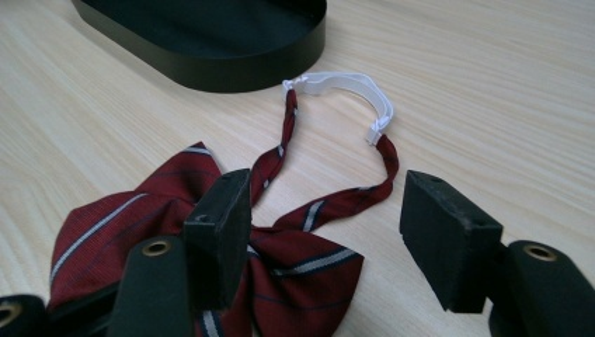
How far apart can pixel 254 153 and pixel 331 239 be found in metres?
0.073

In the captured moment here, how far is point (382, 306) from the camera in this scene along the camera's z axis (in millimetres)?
133

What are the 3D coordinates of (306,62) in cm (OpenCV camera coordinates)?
(0.7, -8.2, 23.8)

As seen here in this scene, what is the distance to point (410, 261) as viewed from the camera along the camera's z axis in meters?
0.145

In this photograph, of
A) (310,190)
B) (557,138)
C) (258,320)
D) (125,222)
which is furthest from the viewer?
(557,138)

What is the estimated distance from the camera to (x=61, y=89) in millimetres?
236

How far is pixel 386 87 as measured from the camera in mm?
230

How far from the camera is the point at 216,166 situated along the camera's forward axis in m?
0.174

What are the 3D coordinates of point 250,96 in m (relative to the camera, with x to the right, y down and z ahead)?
(-0.035, -0.053, 0.227)

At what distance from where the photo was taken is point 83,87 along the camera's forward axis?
23.7 cm

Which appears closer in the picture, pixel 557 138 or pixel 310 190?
pixel 310 190

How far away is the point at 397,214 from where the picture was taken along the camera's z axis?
6.37 inches

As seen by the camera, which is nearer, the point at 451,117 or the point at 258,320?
the point at 258,320

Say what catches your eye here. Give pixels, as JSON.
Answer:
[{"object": "bow tie", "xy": [163, 214]}]

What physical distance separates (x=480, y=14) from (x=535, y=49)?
69 millimetres

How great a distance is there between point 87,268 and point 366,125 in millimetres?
170

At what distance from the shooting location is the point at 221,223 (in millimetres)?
67

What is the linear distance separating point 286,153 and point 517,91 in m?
0.181
